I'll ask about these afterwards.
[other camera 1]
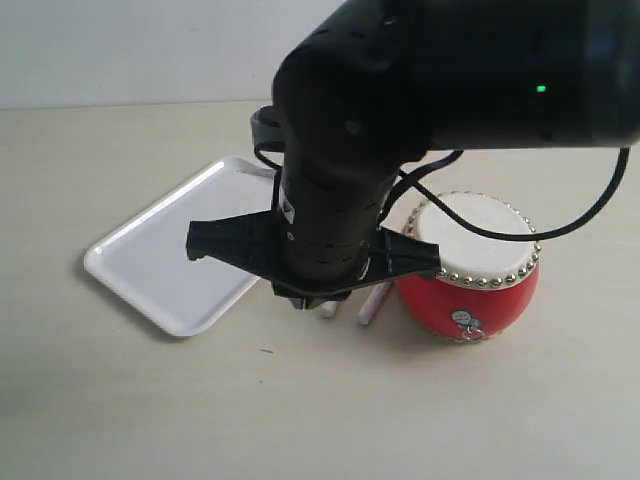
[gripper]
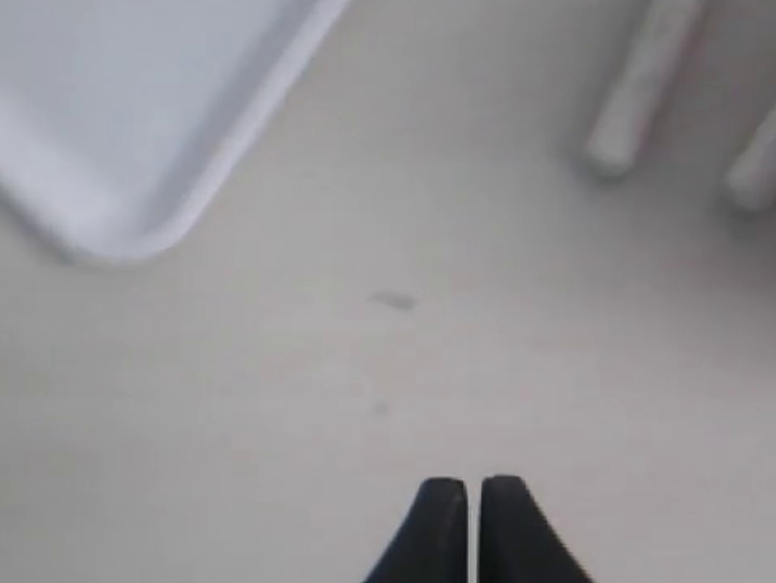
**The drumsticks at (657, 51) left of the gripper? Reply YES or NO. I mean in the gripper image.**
NO.

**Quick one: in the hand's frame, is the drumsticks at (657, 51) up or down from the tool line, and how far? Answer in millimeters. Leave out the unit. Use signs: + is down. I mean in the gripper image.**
-64

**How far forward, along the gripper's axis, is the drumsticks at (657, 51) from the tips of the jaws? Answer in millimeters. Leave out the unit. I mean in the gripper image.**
131

